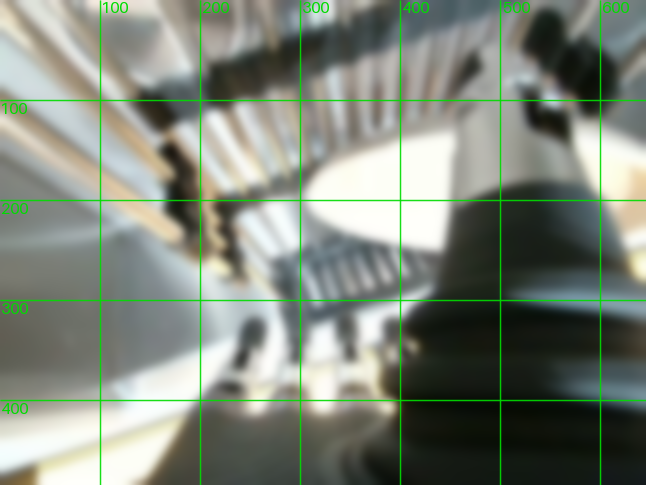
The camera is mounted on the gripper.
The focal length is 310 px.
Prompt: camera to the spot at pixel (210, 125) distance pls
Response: Maybe 16.2cm.

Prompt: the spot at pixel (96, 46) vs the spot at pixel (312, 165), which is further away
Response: Probably the spot at pixel (312, 165).

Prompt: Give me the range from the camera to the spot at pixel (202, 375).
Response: The depth is 35.5cm.

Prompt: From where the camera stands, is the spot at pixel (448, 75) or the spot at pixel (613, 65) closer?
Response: The spot at pixel (613, 65) sits closer.

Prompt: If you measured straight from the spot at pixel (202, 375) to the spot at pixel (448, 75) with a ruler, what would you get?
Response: Somewhere around 36.6cm.

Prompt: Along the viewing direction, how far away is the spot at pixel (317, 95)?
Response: The spot at pixel (317, 95) sits about 16.4cm away.

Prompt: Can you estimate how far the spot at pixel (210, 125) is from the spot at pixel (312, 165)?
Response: ~6.8cm

